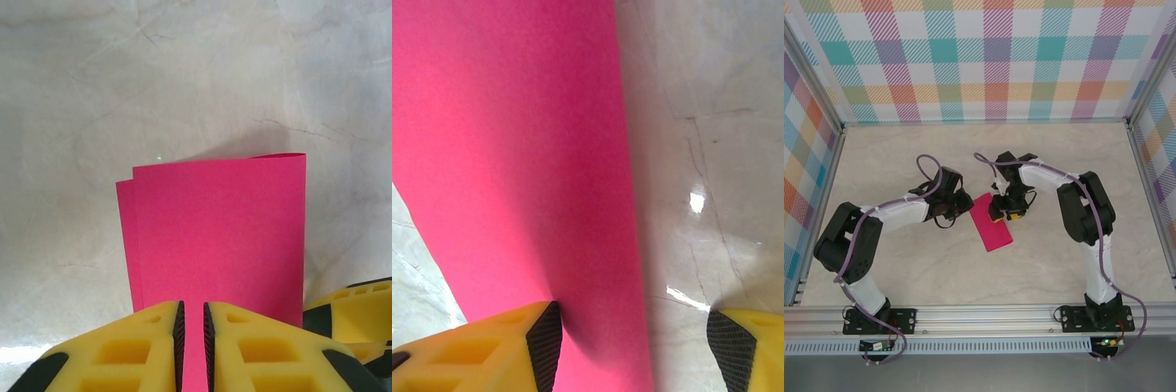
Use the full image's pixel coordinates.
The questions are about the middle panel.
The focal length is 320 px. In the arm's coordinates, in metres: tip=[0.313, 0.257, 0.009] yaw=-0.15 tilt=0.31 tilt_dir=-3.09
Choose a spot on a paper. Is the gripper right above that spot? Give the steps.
Paper: pixel (501, 162)
Spot straight below the gripper: (643, 311)
Gap right in the picture ≈ -0.037 m
Gap up in the picture ≈ 0.043 m
Picture right, in the arm's axes = (cos(yaw), sin(yaw)) = (cos(-0.15), sin(-0.15)) = (0.989, -0.149)
Picture up, in the arm's axes = (-sin(yaw), cos(yaw)) = (0.149, 0.989)
Move = gap right · picture right + gap up · picture up = -0.037 · (0.989, -0.149) + 0.043 · (0.149, 0.989) = (-0.030, 0.048) m
Target = tip + move = (0.313, 0.257) + (-0.030, 0.048) = (0.283, 0.305) m
Length of the move = √((-0.030)² + 0.048²) = 0.057 m
Lined up (within 0.02 m)? 0.057 ≥ 0.02, so no
